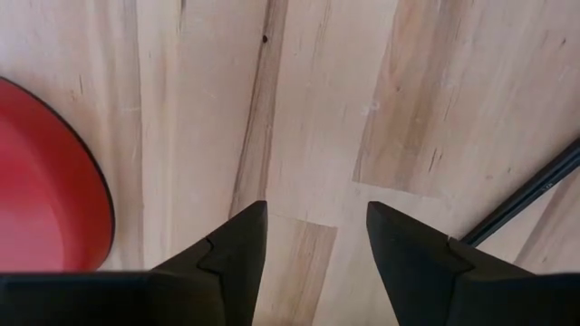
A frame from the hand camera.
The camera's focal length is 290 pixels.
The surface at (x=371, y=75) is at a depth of 12.7 centimetres.
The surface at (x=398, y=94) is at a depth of 12.8 centimetres.
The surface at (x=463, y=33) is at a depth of 11.6 centimetres.
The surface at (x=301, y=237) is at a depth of 16.1 centimetres.
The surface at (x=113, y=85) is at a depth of 14.5 centimetres.
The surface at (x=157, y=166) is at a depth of 15.8 centimetres.
